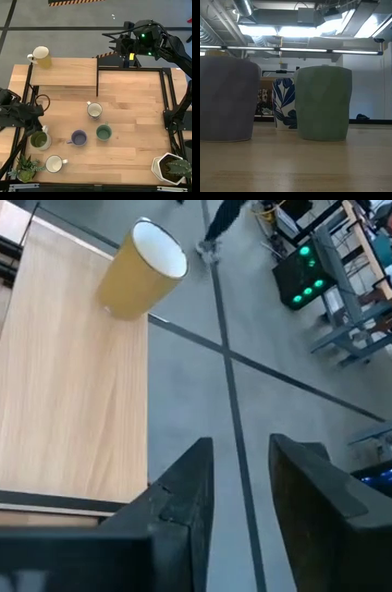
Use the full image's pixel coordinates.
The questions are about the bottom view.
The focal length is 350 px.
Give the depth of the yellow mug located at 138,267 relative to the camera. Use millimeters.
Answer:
Around 457 mm.
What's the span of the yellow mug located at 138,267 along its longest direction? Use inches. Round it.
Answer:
That's around 5 in.
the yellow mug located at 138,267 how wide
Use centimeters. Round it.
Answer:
The yellow mug located at 138,267: about 9 cm.
